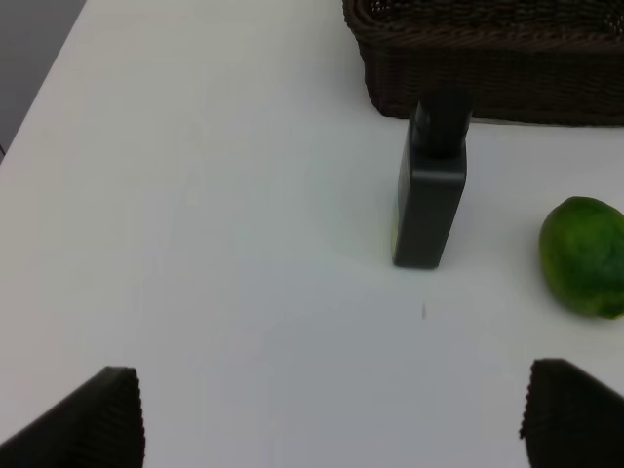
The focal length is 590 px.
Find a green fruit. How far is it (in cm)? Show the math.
Pixel: (584, 255)
Edge pixels: (581, 197), (581, 315)
Apparent span = 315 - 197 = 118 px
Actual span: about 8.0 cm
Distance = focal length * actual span / apparent span = 590 * 8.0 / 118 = 40.0 cm
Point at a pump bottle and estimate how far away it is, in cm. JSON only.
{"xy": [431, 195], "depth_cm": 35.7}
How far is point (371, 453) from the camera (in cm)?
35.7
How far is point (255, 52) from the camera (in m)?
0.570
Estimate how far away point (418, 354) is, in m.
0.395
